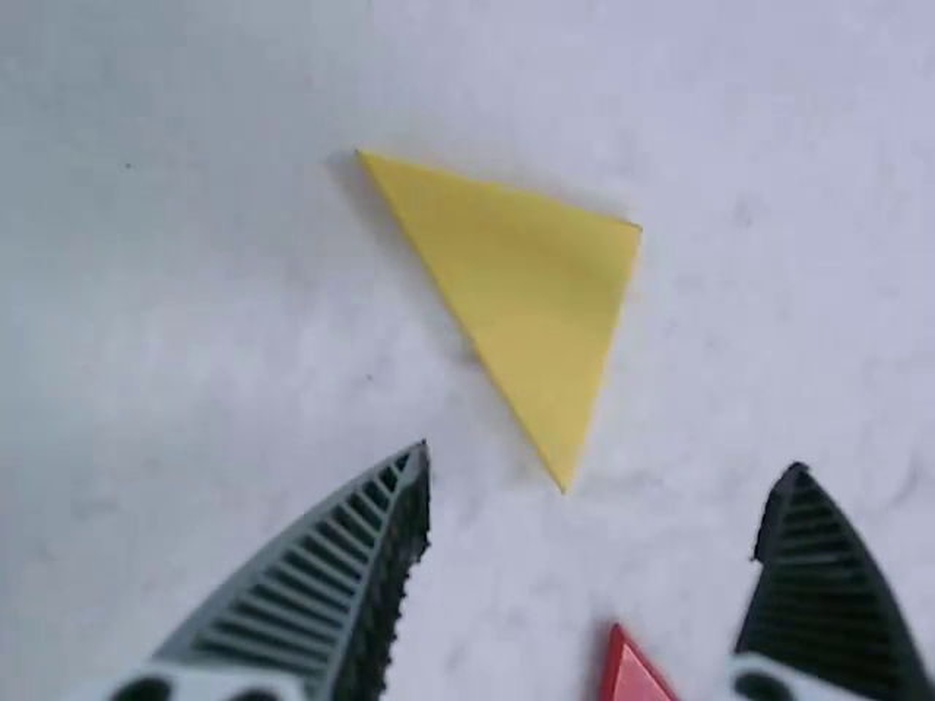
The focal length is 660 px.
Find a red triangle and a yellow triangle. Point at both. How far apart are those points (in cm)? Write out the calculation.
Red triangle: at (631, 671), depth ≈ 17.4 cm
Yellow triangle: at (512, 300), depth ≈ 16.2 cm
Gap across the image ≈ 10.2 cm
Depth gap = 17.4 - 16.2 = 1.2 cm
Straight-line distance = sqrt(gap across the image^2 + depth gap^2) = sqrt(10.2^2 + 1.2^2) = 10.3 cm
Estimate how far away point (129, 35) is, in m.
0.146
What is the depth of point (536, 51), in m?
0.153
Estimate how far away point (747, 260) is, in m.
0.165
